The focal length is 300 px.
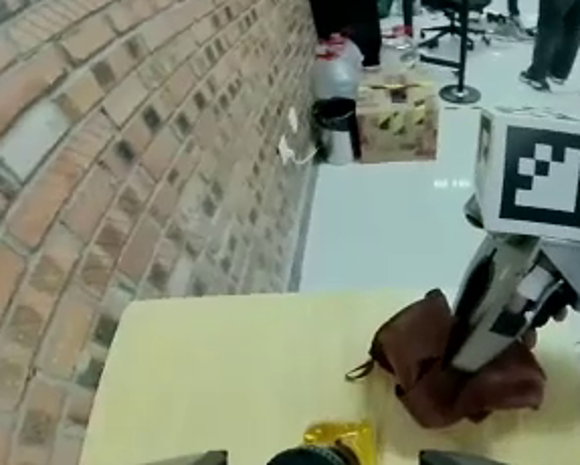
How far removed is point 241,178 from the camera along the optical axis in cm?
91.7

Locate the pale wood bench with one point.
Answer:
(257, 350)

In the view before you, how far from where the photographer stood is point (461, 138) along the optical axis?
1.633m

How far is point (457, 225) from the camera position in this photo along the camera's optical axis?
124.6cm

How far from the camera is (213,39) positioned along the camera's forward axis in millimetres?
803

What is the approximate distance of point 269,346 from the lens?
13.38 inches

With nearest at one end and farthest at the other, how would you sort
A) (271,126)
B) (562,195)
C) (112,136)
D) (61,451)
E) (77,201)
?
(562,195) → (61,451) → (77,201) → (112,136) → (271,126)

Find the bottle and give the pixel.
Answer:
(336, 455)

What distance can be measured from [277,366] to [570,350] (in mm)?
325

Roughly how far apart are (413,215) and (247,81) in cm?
88.2

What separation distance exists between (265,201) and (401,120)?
0.858 meters

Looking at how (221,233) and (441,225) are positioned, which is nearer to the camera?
(221,233)

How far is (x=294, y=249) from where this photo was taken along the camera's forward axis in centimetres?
129.0

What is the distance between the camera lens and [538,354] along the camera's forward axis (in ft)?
0.773

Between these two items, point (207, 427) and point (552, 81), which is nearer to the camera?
point (207, 427)

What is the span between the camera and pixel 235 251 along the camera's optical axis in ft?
2.779

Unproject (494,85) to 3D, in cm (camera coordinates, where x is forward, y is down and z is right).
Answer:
(197.2, -116.5, 145.4)

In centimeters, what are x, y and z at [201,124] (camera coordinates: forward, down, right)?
(73.9, -26.4, -21.2)

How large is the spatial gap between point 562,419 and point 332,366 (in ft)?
0.804
